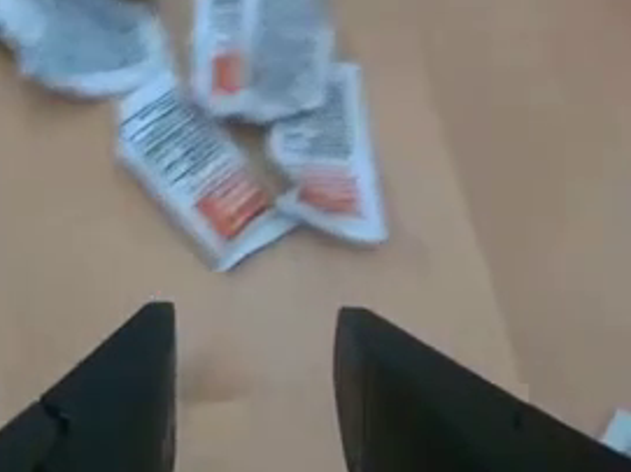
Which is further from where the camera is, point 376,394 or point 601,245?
point 601,245

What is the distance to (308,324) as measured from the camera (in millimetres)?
208

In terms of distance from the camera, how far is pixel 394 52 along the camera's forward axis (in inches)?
9.84

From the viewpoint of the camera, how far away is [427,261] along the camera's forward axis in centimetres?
22.2

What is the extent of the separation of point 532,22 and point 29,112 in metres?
0.167

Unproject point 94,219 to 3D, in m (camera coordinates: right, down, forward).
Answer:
(-0.063, -0.005, 0.207)

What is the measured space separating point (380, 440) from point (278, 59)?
15.2 centimetres

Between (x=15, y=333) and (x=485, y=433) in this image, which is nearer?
(x=485, y=433)

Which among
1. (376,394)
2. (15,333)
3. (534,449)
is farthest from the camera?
(15,333)

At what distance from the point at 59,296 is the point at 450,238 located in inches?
4.41

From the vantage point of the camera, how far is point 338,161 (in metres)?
0.227

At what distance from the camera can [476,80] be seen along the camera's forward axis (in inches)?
9.93

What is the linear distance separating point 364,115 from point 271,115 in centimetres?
3.3

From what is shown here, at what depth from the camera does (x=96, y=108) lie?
0.722ft

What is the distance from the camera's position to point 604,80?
0.260 m

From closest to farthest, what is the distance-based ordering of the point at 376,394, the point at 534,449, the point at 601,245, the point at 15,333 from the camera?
the point at 534,449 → the point at 376,394 → the point at 15,333 → the point at 601,245

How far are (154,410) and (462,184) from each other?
0.570 ft

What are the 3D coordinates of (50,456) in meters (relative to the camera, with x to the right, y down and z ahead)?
(-0.022, 0.018, 0.060)

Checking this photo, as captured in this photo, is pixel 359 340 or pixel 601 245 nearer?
pixel 359 340

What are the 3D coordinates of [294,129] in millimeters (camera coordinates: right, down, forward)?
(-7, -32, 225)

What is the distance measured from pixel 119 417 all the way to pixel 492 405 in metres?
0.036

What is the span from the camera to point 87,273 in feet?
0.660

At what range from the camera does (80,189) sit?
0.210 metres
